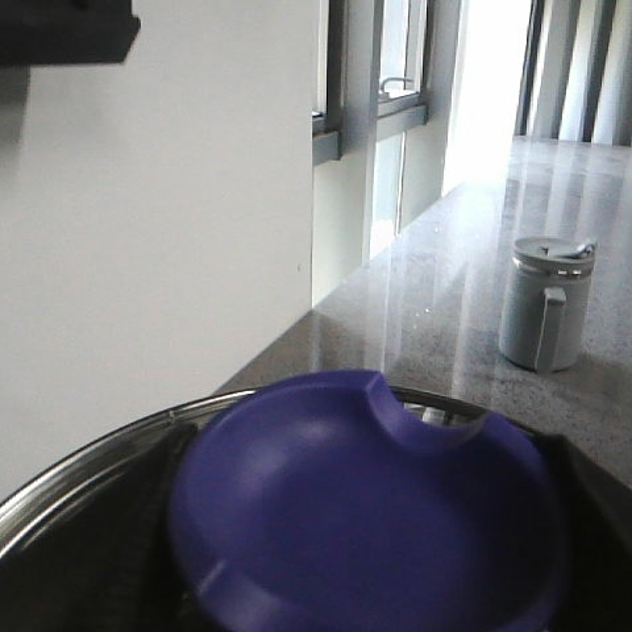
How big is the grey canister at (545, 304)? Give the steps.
True size: about 14.4 cm
Edges: (535, 370), (556, 238)
Size in pixels = sqrt((556 - 535)^2 + (370 - 238)^2) = 134 px
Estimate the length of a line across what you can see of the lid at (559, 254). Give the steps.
True size: about 8.1 cm
Edges: (513, 251), (594, 258)
Size in pixels = sqrt((594 - 513)^2 + (258 - 251)^2) = 81 px
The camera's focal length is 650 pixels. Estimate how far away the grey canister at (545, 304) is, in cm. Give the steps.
Depth = focal length * true size / size in pixels = 650 * 14.4 / 134 = 69.9 cm
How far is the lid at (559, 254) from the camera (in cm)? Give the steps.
Depth = focal length * true size / size in pixels = 650 * 8.1 / 81 = 65.0 cm
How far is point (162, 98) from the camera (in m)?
0.46
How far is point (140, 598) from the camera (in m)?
0.07
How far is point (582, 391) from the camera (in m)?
0.65
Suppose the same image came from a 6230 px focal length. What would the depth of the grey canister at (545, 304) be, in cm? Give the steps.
Depth = focal length * true size / size in pixels = 6230 * 14.4 / 134 = 669.5 cm
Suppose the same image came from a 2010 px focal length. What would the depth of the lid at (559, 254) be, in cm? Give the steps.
Depth = focal length * true size / size in pixels = 2010 * 8.1 / 81 = 201.0 cm
